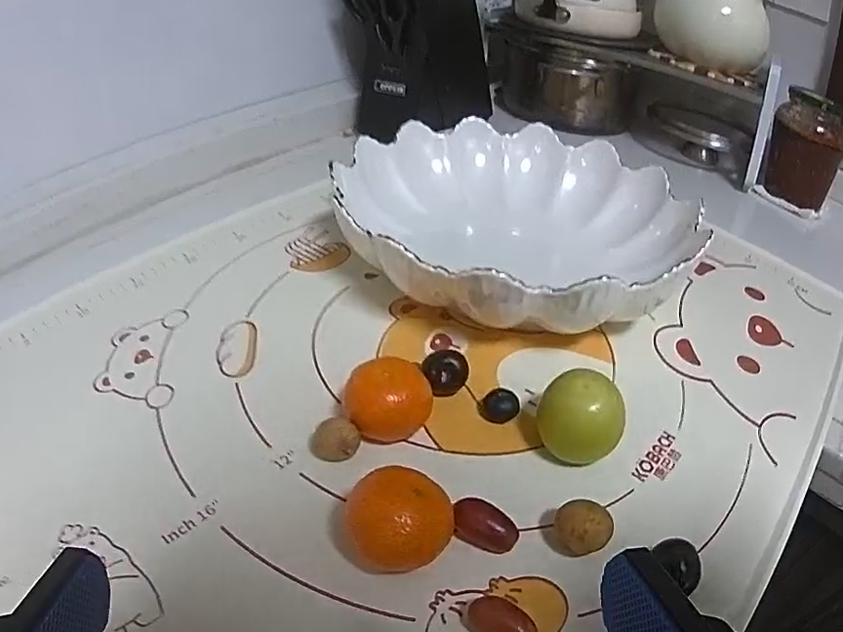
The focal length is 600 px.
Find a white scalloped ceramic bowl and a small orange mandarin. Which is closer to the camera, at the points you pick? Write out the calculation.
White scalloped ceramic bowl: at (514, 213), depth ≈ 50.0 cm
Small orange mandarin: at (387, 398), depth ≈ 30.1 cm
Comparison: 30.1 < 50.0
Answer: small orange mandarin
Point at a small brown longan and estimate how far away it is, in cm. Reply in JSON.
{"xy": [336, 439], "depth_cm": 29.9}
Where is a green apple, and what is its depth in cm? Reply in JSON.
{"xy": [580, 414], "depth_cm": 28.3}
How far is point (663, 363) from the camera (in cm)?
36.4
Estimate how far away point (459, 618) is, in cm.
24.1
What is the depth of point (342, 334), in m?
0.389
